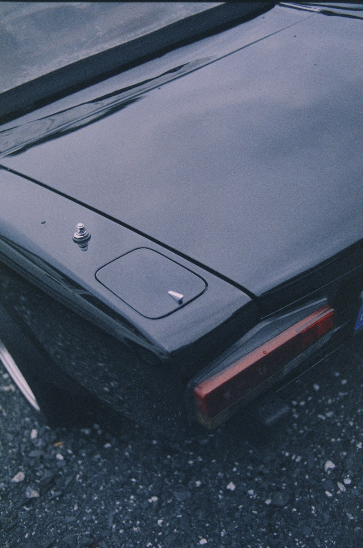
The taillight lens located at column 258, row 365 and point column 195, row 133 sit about 64 centimeters from each other.
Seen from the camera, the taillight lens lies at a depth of 148 centimeters.
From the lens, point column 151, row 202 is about 164 centimeters away.
